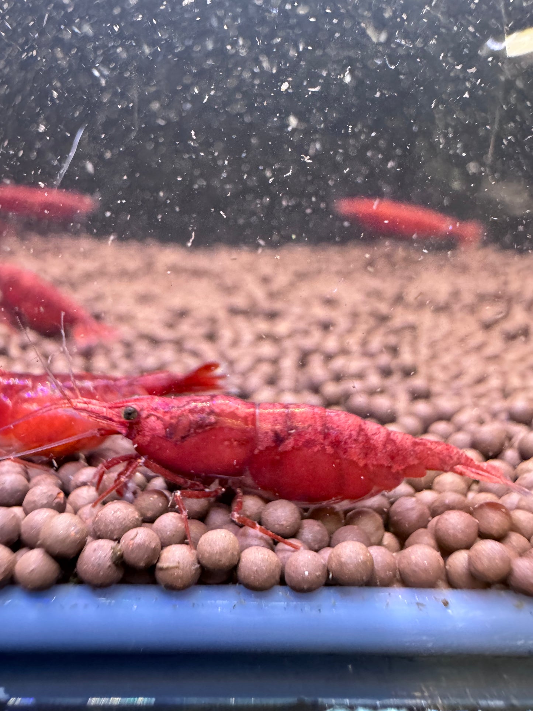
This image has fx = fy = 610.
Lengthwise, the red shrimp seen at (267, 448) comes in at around three centimetres.
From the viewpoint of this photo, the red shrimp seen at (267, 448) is four centimetres away.
